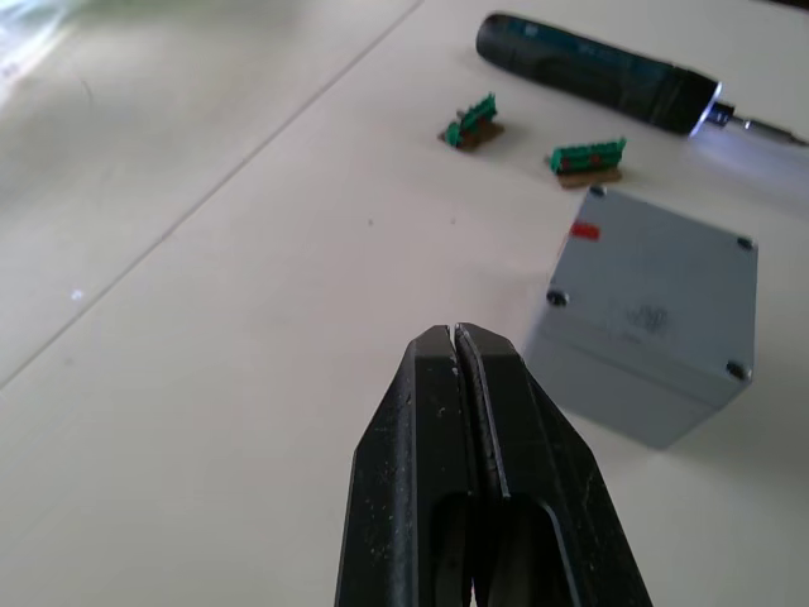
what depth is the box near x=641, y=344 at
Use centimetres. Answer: About 16.8 centimetres.
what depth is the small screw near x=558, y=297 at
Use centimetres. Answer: About 18.0 centimetres.
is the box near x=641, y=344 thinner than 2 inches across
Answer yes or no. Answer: no
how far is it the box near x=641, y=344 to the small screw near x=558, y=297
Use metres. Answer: My estimate is 0.032 metres.
